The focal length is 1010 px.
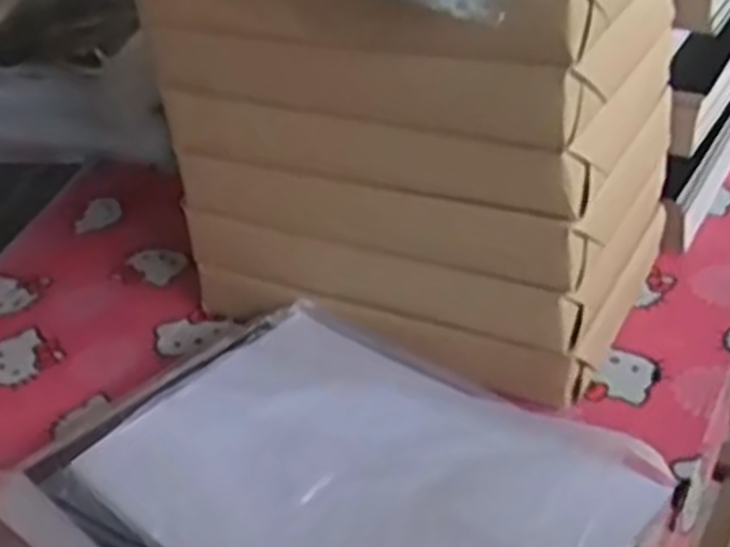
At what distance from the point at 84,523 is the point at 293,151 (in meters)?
0.349

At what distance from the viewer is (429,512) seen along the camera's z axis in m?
0.718

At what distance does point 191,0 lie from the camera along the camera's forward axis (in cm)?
81.6

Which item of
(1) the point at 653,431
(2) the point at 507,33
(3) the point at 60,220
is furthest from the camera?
(3) the point at 60,220

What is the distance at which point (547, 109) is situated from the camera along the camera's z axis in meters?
0.716

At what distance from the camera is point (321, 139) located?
2.819ft

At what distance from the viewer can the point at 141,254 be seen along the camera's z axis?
1.164 metres

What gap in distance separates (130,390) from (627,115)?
51.4 cm

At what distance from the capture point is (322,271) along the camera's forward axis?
3.059 ft

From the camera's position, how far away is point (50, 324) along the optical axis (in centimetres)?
106.7

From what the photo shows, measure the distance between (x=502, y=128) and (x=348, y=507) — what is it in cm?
29.8

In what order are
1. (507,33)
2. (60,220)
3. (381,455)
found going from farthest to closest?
(60,220) → (381,455) → (507,33)

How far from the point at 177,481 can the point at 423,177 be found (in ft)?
1.005

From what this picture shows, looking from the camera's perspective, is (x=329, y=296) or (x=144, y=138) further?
(x=144, y=138)

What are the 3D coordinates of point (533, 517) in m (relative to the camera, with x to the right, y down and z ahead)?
(0.114, 0.165, 0.685)

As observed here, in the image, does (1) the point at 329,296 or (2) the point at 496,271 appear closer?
(2) the point at 496,271

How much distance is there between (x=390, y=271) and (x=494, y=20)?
0.290m

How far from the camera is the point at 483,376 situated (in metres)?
0.892

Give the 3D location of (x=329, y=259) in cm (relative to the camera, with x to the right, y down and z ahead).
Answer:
(-3.2, -1.3, 92.3)

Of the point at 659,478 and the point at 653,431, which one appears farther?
the point at 653,431

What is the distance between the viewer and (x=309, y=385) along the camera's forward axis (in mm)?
827

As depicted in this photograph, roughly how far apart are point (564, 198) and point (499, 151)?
6.0 cm

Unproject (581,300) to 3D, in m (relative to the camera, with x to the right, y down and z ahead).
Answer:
(0.175, 0.022, 0.816)
